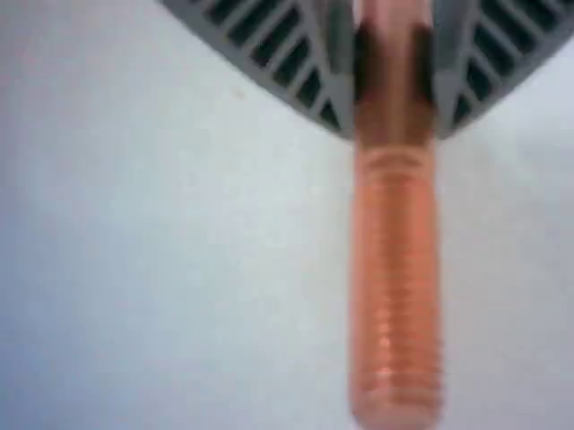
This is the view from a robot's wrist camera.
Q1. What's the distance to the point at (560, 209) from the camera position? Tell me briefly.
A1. About 13 centimeters from the camera.

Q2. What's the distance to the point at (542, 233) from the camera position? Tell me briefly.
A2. About 14 centimeters from the camera.

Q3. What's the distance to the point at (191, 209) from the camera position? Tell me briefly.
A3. About 14 centimeters from the camera.

